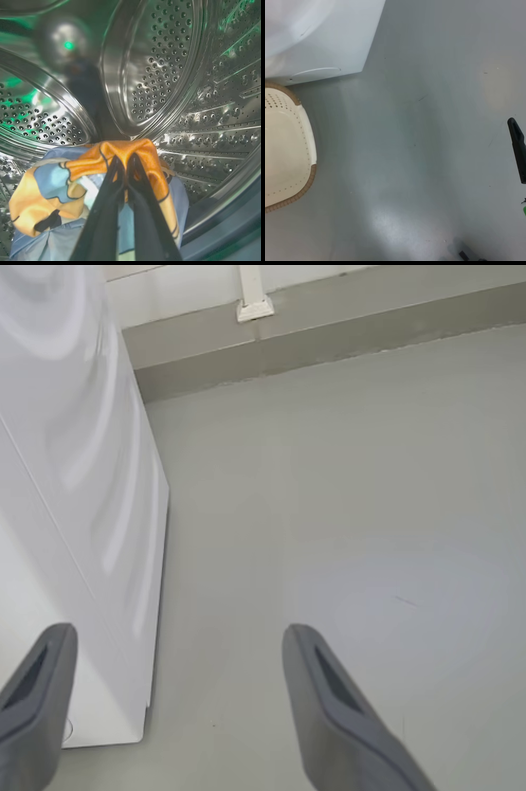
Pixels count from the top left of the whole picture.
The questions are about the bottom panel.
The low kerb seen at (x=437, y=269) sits 100.6 cm from the camera.
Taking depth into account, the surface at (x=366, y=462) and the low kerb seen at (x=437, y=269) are 49.7 cm apart.
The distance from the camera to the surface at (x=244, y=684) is 48.5 cm.
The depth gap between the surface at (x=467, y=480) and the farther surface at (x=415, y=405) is 15.0 cm.
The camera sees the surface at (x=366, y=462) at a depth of 72.7 cm.
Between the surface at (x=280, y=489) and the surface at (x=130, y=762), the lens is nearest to the surface at (x=130, y=762).
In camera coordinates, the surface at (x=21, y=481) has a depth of 29.4 cm.
